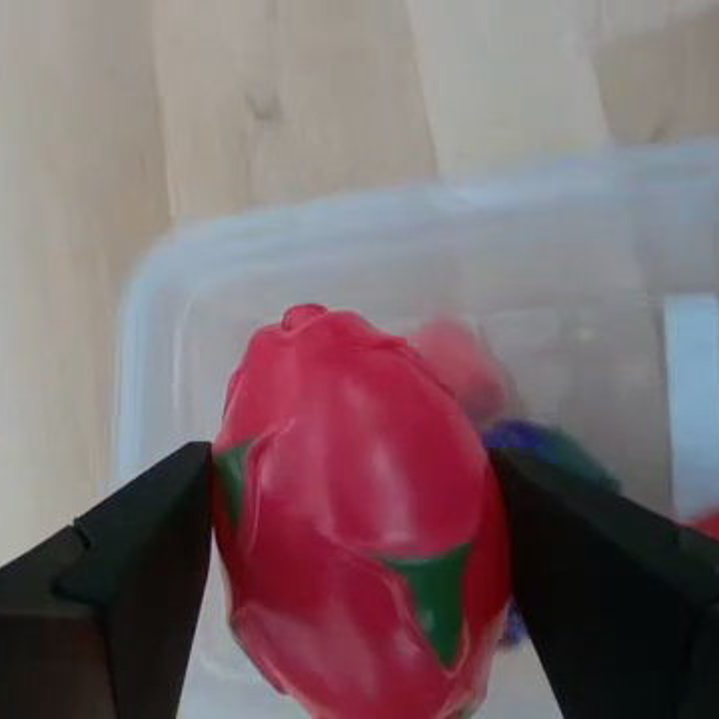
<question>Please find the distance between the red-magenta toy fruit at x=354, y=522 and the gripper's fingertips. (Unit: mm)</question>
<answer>26 millimetres</answer>
